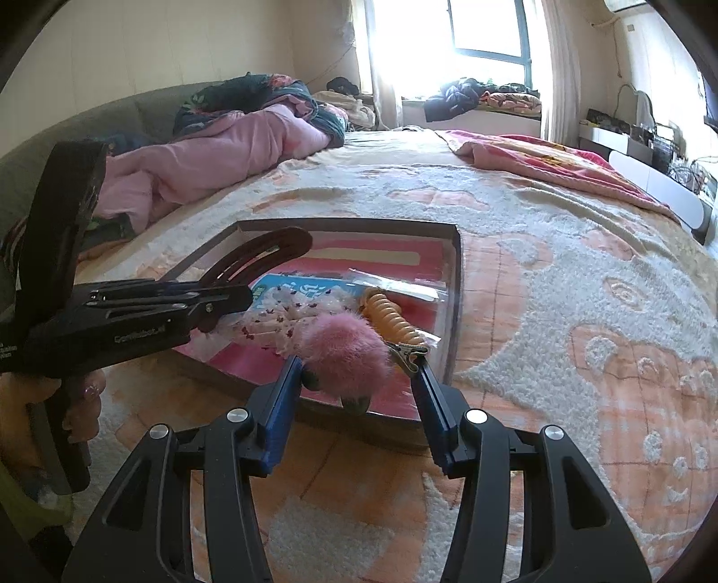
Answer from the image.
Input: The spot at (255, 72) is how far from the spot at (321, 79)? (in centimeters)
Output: Around 73.7cm, point to point.
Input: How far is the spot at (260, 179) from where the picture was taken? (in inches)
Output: 26.9in or so.
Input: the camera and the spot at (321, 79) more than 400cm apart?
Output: no
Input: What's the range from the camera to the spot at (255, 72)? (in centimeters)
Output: It's about 166.8cm away.
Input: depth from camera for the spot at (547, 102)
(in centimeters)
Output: That's 157.7cm.
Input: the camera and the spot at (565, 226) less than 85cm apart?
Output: yes
